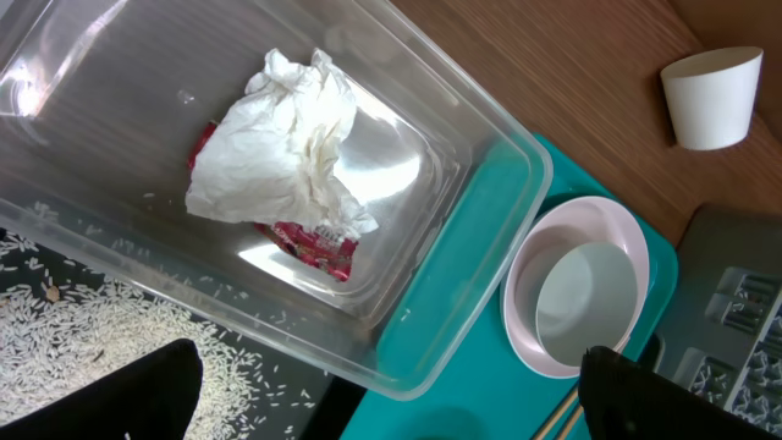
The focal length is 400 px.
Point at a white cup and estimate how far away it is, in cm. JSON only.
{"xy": [710, 80], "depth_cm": 37.1}
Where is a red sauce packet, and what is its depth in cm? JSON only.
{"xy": [324, 249], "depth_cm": 28.2}
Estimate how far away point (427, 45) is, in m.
0.221
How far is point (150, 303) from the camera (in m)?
0.284
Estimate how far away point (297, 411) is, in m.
0.333
